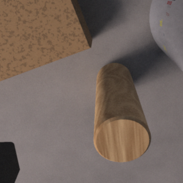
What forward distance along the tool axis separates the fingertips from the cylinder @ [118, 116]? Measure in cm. 1.9 cm
